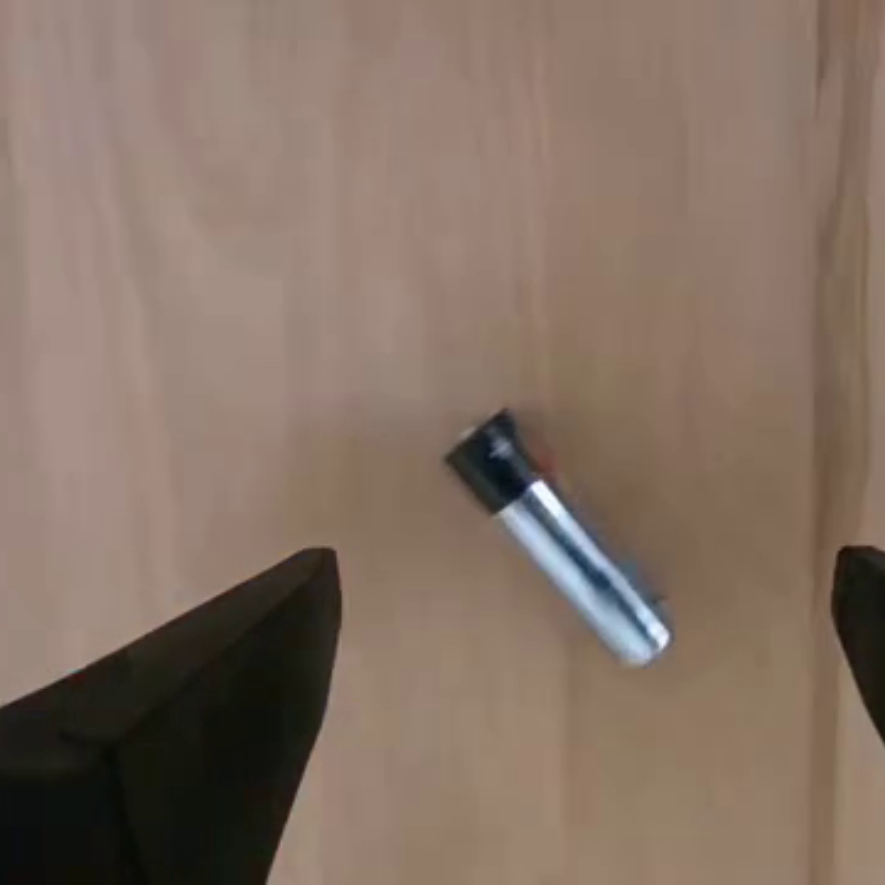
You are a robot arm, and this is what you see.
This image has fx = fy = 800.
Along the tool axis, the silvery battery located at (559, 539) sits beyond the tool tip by 1.0 in.
